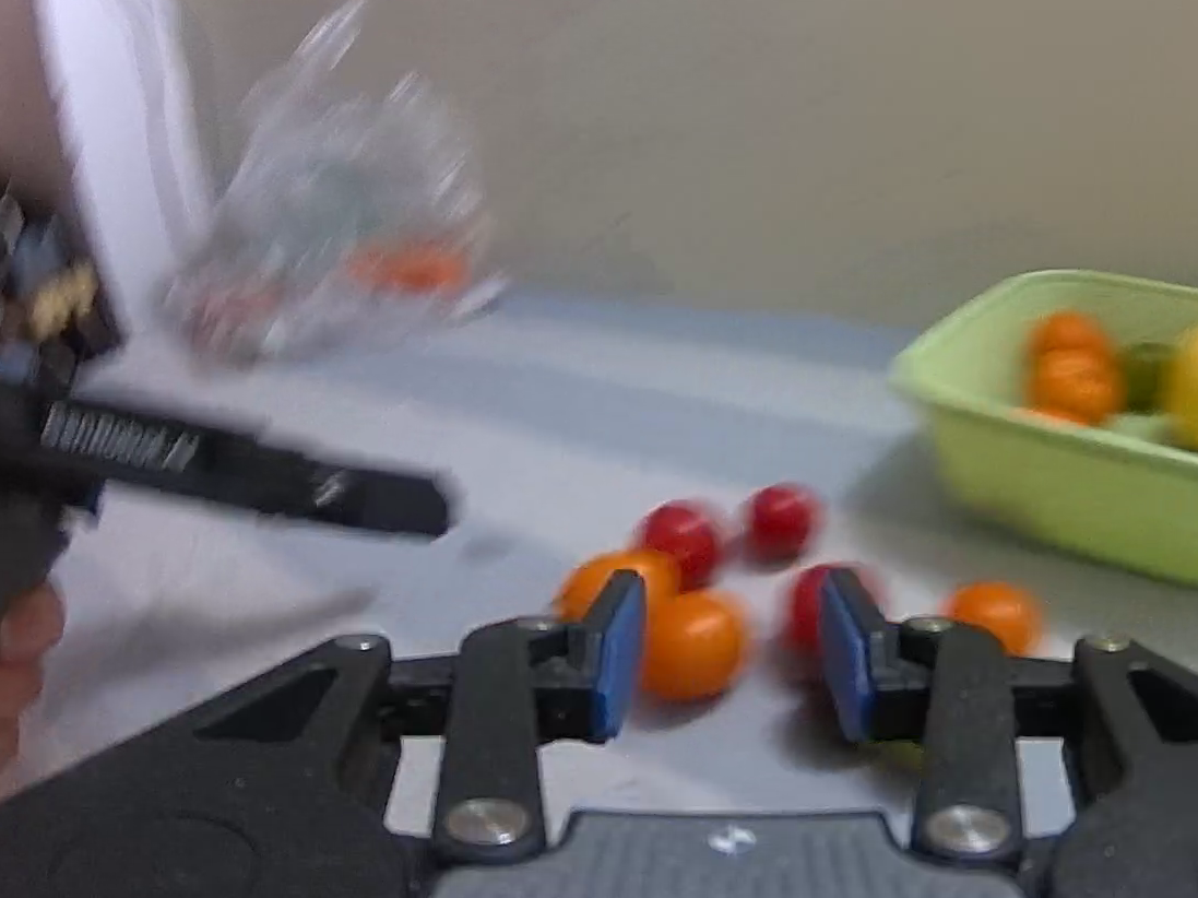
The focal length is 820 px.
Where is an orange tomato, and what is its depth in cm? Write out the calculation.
Position in the image: (699, 639)
Opposite edges: (688, 702), (704, 591)
Size in the image = sqrt((704 - 688)**2 + (702 - 591)**2) = 112 px
True size ~ 3.2 cm
Depth = focal length * true size / size in the image = 820 * 3.2 / 112 = 23.4 cm
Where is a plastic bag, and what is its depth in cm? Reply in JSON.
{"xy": [347, 225], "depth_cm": 56.5}
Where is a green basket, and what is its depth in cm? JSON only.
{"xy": [1117, 496], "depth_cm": 22.9}
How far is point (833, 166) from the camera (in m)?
0.451
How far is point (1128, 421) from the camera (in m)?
0.335
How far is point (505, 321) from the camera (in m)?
0.530
